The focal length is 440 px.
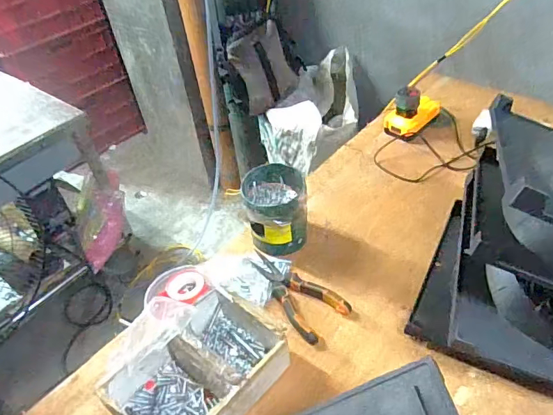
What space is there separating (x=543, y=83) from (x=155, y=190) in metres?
1.703

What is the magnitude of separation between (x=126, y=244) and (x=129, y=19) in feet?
2.989

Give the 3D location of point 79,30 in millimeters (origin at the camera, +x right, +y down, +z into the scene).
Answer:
(-999, -897, 2248)

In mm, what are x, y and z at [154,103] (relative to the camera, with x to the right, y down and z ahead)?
(-566, -484, 2068)

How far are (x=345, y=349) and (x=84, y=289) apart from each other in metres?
1.331

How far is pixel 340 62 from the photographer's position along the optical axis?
1345 millimetres

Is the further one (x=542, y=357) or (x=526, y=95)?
(x=526, y=95)

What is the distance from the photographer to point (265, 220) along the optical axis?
753mm

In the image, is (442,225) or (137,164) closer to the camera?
(442,225)

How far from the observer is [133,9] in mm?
1757

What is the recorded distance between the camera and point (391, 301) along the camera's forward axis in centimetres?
71.1

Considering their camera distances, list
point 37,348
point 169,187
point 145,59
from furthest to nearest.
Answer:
point 169,187
point 145,59
point 37,348

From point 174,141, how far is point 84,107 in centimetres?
65.9

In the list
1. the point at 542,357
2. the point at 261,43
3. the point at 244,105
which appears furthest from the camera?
the point at 244,105

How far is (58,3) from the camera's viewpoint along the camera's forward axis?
2.133 m

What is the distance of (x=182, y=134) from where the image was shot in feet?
6.822

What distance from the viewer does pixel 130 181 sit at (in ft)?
7.524

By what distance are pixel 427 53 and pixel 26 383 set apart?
1.722 meters

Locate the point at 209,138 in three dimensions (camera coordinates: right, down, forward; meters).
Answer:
(-0.301, -0.310, 1.988)

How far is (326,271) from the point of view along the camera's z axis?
0.769 m

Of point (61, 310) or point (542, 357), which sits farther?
point (61, 310)

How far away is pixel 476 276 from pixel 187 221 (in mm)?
1660

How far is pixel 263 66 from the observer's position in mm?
1274
